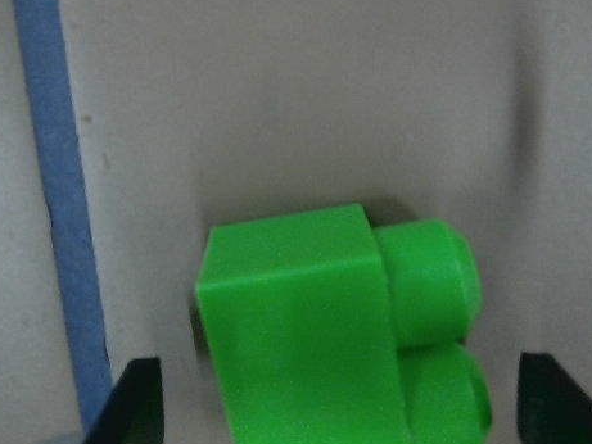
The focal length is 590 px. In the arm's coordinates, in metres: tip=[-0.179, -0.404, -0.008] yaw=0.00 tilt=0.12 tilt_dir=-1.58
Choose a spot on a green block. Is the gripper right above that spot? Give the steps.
Green block: pixel (313, 297)
Where the gripper would land: (338, 374)
Offset right in the picture ≈ -0.007 m
Offset up in the picture ≈ 0.039 m
Picture right, in the arm's axes = (cos(yaw), sin(yaw)) = (cos(0.00), sin(0.00)) = (1.000, 0.000)
Picture up, in the arm's axes = (-sin(yaw), cos(yaw)) = (0.000, 1.000)
Move = offset right × picture right + offset up × picture up = -0.007 × (1.000, 0.000) + 0.039 × (0.000, 1.000) = (-0.007, 0.039) m
Target = tip + move = (-0.179, -0.404) + (-0.007, 0.039) = (-0.186, -0.365) m
Distance to move = √((-0.007)² + 0.039²) = 0.040 m
Lined up (within 0.02 m)? 0.040 ≥ 0.02, so no
